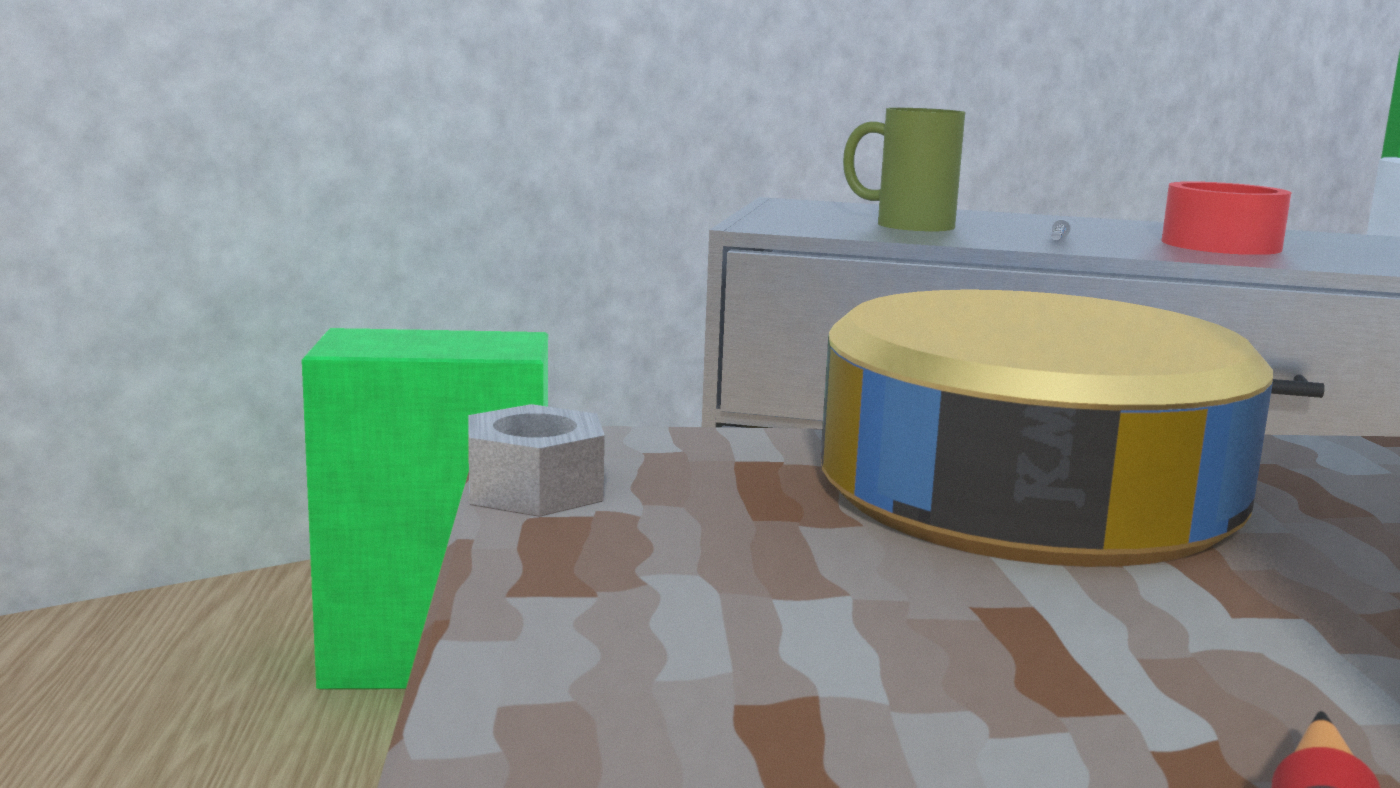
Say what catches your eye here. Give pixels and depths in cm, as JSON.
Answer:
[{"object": "nut", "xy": [535, 461], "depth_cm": 24.3}]

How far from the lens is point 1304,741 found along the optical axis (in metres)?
0.16

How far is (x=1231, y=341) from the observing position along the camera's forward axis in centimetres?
25.3

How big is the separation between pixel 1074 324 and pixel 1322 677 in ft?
0.30

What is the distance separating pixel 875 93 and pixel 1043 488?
2.65 m

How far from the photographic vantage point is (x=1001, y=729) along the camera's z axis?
0.577 feet

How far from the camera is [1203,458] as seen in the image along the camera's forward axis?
228mm

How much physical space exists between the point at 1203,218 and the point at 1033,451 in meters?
0.92

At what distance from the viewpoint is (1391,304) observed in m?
0.97

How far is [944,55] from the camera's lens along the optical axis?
284.9cm

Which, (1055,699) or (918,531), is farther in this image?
(918,531)

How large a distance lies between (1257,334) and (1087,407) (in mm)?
857

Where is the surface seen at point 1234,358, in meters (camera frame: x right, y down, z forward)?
(0.097, -0.006, 0.239)

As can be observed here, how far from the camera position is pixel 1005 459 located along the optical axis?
226 mm

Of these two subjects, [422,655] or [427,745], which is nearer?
[427,745]

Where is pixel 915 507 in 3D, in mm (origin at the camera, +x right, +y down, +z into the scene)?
(39, 20, 237)

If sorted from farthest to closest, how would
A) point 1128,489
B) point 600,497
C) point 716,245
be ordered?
point 716,245 → point 600,497 → point 1128,489

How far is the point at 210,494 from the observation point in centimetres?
220.3
